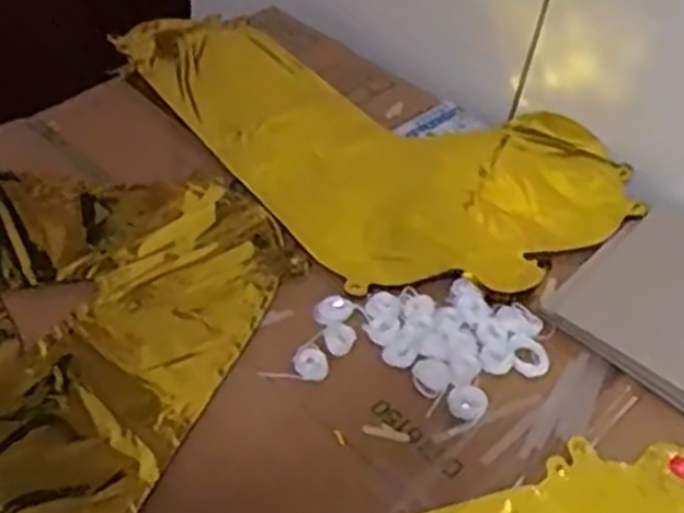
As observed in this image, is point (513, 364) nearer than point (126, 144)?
Yes

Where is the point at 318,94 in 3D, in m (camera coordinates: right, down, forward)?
(-0.021, -0.137, 0.749)

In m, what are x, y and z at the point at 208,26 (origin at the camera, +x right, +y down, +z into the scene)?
(-0.125, -0.215, 0.818)

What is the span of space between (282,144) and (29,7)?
48.3 centimetres

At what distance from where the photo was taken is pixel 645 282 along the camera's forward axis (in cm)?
63.1

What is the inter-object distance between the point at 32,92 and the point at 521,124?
673 millimetres

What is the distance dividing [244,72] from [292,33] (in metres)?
0.10

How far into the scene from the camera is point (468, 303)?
58.8 centimetres

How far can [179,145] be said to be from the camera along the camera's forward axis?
0.70m

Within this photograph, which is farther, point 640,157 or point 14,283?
point 640,157

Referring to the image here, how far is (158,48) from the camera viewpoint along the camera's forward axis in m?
0.77

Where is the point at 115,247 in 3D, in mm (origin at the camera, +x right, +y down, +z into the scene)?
(-154, -6, 587)

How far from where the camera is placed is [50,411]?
0.49 m

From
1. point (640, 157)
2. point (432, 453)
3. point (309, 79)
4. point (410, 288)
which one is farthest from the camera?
point (309, 79)

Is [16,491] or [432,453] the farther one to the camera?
[432,453]

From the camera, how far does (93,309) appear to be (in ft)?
1.81

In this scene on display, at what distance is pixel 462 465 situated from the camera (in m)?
0.51

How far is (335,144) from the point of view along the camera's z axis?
2.304ft

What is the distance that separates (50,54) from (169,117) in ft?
1.54

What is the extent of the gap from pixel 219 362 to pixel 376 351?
9.9 cm

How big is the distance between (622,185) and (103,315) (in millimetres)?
405

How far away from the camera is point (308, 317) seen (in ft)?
1.86

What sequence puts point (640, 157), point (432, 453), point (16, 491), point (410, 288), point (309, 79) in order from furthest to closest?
point (309, 79) > point (640, 157) > point (410, 288) > point (432, 453) > point (16, 491)
